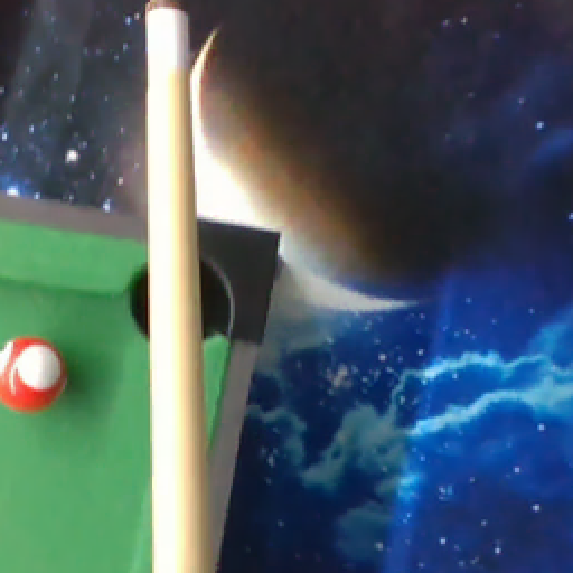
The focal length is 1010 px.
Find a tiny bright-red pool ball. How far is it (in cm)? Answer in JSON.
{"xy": [27, 365], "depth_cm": 32.8}
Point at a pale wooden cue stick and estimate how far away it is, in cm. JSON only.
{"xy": [182, 540], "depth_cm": 16.5}
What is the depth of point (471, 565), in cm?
40.4
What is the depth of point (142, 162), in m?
0.407
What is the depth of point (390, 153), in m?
0.406
